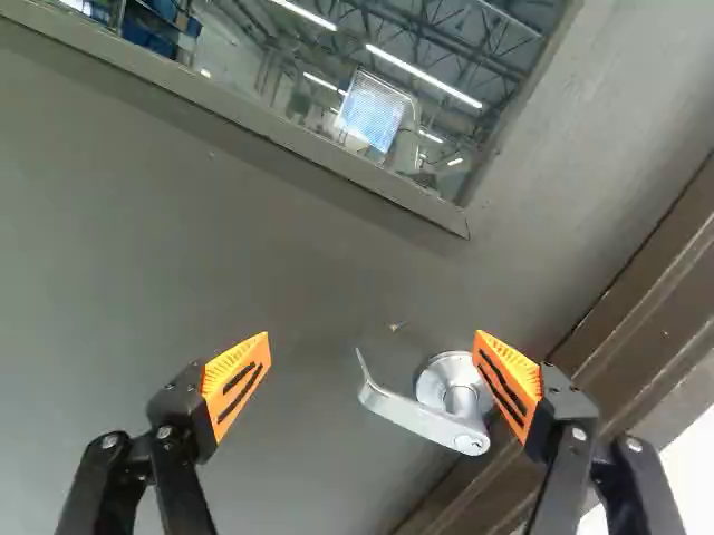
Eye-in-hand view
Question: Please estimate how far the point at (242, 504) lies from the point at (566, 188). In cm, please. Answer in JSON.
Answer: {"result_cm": 53.7}

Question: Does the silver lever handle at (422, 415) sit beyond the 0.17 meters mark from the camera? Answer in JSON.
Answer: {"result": true}

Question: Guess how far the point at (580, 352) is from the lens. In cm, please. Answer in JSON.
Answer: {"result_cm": 24.0}

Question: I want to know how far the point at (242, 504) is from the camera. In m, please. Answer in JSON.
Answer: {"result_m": 0.365}

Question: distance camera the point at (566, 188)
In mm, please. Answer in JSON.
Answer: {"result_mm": 218}

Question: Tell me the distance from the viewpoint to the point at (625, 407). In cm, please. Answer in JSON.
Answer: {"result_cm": 20.1}

